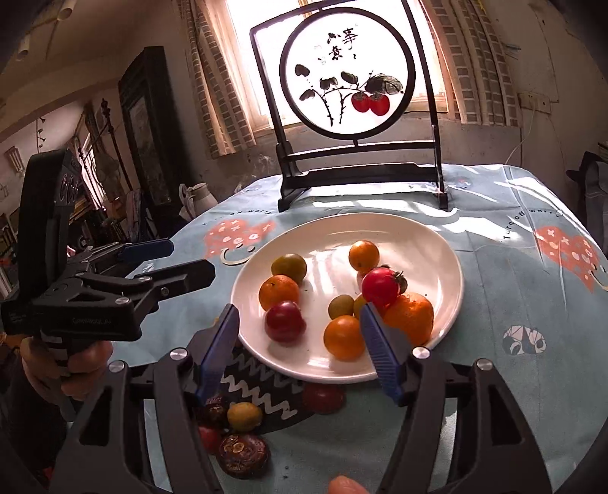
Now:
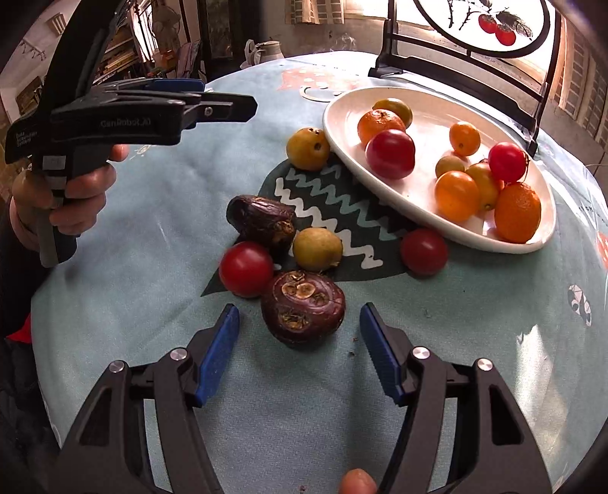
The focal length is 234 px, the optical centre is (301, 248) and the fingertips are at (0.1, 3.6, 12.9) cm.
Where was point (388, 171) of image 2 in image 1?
[285, 338]
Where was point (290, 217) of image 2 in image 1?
[219, 401]
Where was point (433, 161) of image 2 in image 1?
[327, 305]
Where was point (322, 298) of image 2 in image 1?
[249, 450]
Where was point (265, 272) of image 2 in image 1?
[214, 438]
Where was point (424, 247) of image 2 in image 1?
[320, 397]
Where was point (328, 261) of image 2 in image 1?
[252, 424]
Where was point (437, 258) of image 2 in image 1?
[333, 402]
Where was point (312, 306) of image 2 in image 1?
[243, 456]
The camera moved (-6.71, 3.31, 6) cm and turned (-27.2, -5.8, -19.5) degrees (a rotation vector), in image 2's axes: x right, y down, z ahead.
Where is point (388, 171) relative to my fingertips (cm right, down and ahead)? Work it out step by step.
Match in image 1: (285, 338)
Lens distortion: too large to triangulate
Depth ≈ 15.6 cm
Right of the camera ≈ 6.3 cm
Down from the camera ≈ -5.6 cm
From the fingertips = (right, down, depth) − fingertips = (6.3, -5.6, 15.6) − (0.1, 3.6, 12.9) = (6.2, -9.2, 2.7) cm
If I closed now, would that point be between the fingertips? no
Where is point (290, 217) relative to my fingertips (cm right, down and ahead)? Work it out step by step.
Match in image 1: (219, 401)
Lens distortion: too large to triangulate
Depth ≈ 13.5 cm
Right of the camera = (x − centre x) × depth ÷ focal length = (290 − 301) × 13.5 ÷ 234 = -0.6 cm
Down from the camera = (y − centre y) × depth ÷ focal length = (217 − 248) × 13.5 ÷ 234 = -1.8 cm
From the fingertips = (right, down, depth) − fingertips = (-0.6, -1.8, 13.5) − (0.1, 3.6, 12.9) = (-0.7, -5.4, 0.6) cm
If I closed now, would that point be between the fingertips? no
